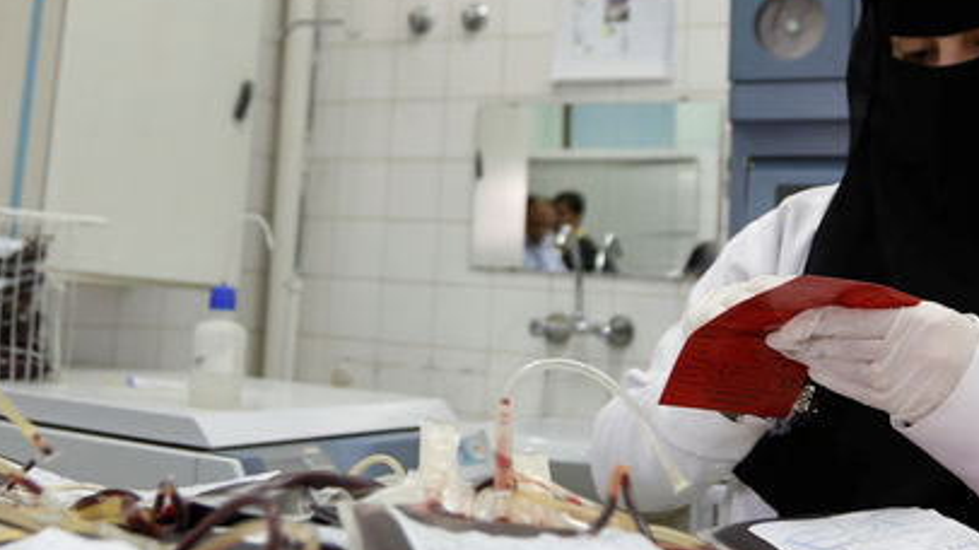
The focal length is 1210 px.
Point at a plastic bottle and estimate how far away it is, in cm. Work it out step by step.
Position in the image: (218, 355)
Opposite edges: (213, 408), (223, 285)
Size in pixels = √((223 - 213)² + (408 - 285)²) = 123 px
Actual size ≈ 17.4 cm
Distance = focal length · actual size / size in pixels = 1210 · 17.4 / 123 = 171.2 cm
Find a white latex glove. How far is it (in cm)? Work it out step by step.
Position in the image: (883, 353)
Opposite edges: (768, 343), (970, 360)
Size in pixels = √((970 - 768)² + (360 - 343)²) = 203 px
Actual size ≈ 16.4 cm
Distance = focal length · actual size / size in pixels = 1210 · 16.4 / 203 = 97.8 cm
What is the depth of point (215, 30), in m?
2.376
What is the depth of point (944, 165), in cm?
123.0
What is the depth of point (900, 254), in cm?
123.5
